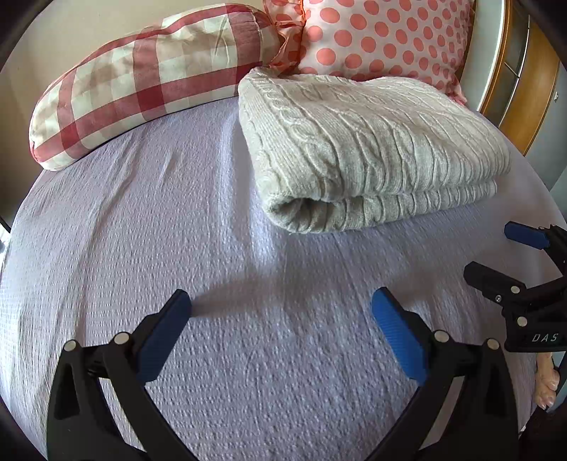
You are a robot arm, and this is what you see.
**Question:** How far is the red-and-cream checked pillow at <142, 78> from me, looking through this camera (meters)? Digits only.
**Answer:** 0.170

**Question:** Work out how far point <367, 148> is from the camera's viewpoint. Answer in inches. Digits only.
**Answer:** 3.9

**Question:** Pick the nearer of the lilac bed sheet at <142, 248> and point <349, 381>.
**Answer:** point <349, 381>

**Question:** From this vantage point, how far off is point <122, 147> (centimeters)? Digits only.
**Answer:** 19.7

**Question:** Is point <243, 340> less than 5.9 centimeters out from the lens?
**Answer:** No.

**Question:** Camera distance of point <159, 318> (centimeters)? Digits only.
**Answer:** 7.6

